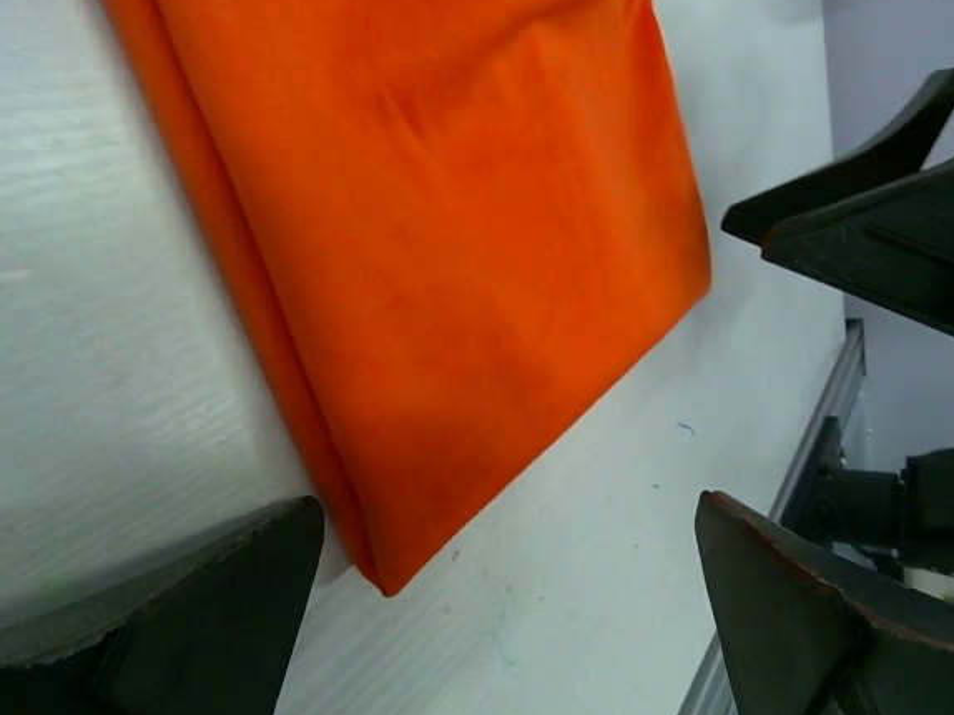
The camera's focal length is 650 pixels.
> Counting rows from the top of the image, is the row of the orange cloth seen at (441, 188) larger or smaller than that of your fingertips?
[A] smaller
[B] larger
[A]
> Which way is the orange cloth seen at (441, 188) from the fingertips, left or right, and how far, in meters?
0.018 meters left.
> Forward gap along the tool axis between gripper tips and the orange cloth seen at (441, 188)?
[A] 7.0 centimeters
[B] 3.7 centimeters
[A]
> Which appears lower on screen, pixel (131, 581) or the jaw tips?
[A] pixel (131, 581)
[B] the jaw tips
[A]
